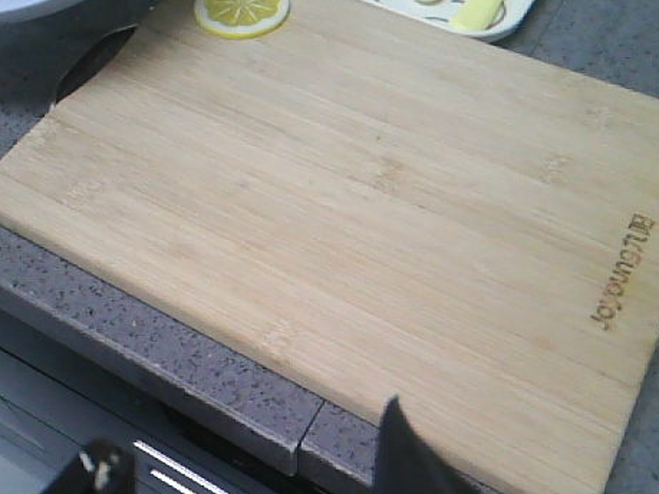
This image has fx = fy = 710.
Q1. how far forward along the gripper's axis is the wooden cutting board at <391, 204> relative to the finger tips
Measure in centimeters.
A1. 25.1 cm from the fingertips.

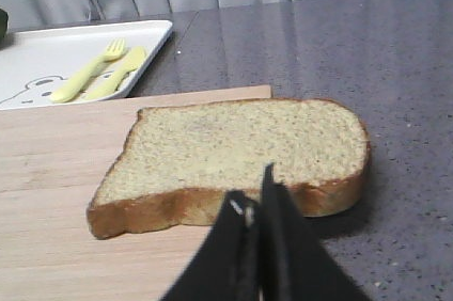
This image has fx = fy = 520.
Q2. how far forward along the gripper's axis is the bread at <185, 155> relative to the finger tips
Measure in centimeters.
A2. 16.0 cm from the fingertips.

